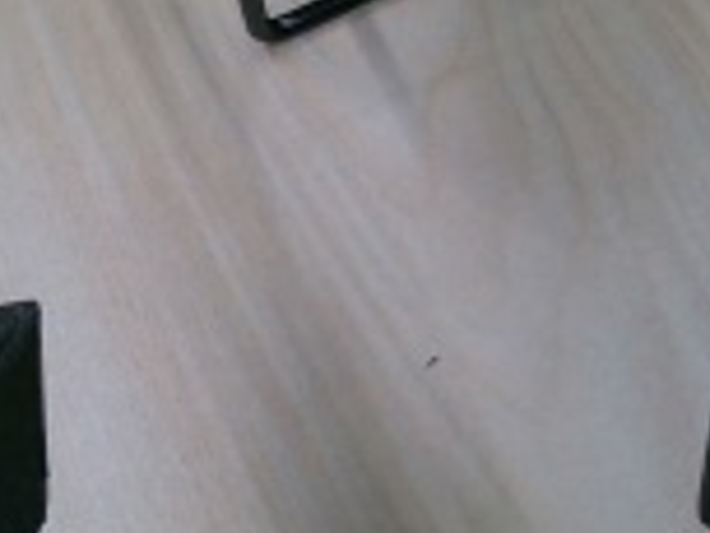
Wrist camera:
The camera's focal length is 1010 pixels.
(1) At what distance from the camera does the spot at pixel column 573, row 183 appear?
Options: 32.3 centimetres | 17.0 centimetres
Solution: 17.0 centimetres
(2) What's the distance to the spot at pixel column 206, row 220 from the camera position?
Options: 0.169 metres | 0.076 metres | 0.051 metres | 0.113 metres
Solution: 0.169 metres
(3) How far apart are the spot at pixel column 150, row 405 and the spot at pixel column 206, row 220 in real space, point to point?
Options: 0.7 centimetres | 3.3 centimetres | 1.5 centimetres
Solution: 3.3 centimetres
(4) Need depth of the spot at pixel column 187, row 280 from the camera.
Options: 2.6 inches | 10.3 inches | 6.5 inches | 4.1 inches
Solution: 6.5 inches
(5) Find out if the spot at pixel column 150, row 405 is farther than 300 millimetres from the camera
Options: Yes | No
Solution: No
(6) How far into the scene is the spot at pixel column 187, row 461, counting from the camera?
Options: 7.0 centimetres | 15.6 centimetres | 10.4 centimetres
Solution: 15.6 centimetres
